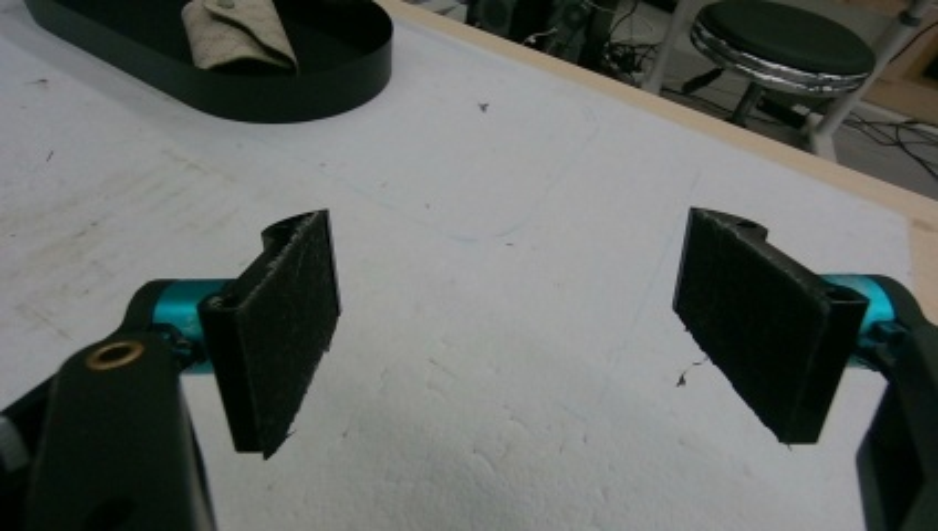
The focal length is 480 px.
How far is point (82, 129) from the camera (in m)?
0.27
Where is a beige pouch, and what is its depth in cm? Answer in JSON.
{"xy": [235, 32], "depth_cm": 29.6}
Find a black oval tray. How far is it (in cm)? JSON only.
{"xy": [332, 76], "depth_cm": 28.8}
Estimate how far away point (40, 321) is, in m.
0.19
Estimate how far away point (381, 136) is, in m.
0.30
